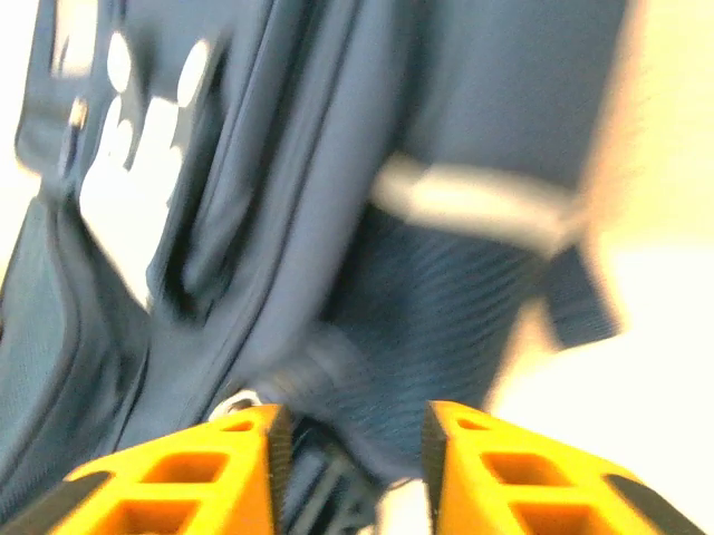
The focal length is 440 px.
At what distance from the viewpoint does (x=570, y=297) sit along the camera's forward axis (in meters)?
0.163

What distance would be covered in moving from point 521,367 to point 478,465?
11.8 cm

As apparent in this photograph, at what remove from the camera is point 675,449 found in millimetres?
144

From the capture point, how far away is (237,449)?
0.231 ft

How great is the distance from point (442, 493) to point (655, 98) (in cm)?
14.7

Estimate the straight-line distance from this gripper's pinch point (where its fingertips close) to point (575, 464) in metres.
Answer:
0.043

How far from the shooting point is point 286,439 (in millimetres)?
96

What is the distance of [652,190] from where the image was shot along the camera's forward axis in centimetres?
14.8

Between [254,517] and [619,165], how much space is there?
157 millimetres

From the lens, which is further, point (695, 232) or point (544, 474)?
point (695, 232)

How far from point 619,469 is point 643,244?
0.361ft

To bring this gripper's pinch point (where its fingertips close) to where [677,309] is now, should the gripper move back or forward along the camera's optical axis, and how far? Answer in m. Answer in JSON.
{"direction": "forward", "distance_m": 0.050}

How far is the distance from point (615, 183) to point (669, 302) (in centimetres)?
4.5

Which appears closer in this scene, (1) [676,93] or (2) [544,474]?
(2) [544,474]

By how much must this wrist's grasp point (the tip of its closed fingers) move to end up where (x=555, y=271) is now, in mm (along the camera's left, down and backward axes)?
(-74, -34, -72)

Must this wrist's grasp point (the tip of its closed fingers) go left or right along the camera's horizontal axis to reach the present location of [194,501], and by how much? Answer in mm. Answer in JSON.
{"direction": "left", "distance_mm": 23}

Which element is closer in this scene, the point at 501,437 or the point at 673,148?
the point at 501,437

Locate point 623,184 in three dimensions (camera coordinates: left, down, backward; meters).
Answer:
(-0.094, -0.029, -0.153)

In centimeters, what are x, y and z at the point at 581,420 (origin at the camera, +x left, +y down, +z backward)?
(-8.3, 5.8, -16.1)

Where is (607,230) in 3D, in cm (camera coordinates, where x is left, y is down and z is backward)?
(-8.9, -1.3, -15.6)

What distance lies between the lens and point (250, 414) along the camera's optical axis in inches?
3.32

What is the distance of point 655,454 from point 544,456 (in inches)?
4.33

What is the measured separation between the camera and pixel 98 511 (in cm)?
5.5

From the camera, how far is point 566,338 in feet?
0.538

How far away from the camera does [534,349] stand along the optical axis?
0.560 ft
